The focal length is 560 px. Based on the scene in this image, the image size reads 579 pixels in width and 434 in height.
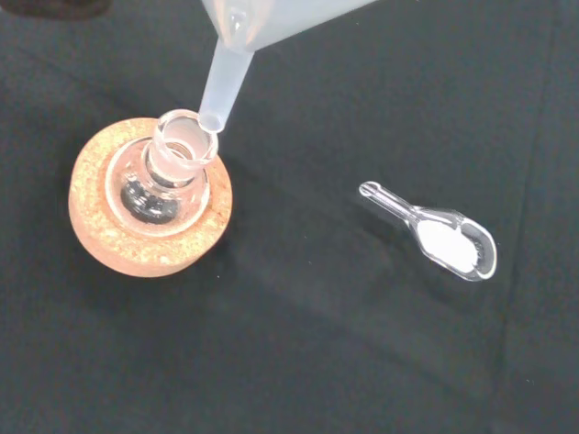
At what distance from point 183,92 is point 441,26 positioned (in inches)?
9.00

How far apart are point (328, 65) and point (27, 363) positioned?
0.850 ft

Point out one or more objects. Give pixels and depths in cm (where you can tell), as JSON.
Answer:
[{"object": "scoop", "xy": [440, 239], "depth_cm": 37.1}, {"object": "flask", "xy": [171, 171], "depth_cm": 23.7}, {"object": "cork ring", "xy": [96, 227]}, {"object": "funnel", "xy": [229, 65]}]

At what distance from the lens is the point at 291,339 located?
316 mm

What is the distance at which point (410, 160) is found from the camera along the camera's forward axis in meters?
0.392

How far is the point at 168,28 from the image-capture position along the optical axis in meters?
0.343

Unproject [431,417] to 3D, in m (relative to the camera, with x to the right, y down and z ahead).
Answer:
(0.085, 0.120, 0.338)

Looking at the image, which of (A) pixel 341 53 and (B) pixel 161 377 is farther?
(A) pixel 341 53

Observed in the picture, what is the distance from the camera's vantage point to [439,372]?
0.350 metres

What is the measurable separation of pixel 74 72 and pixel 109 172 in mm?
79

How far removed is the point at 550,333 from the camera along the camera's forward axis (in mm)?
397

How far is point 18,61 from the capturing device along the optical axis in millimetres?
300

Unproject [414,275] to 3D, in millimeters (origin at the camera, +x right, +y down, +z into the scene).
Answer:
(81, 38, 364)

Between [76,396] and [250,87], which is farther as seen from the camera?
[250,87]

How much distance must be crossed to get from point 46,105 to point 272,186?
0.132 metres

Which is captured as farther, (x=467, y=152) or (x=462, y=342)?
(x=467, y=152)

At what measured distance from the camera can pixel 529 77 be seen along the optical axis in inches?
18.63

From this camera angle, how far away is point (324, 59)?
0.387 metres
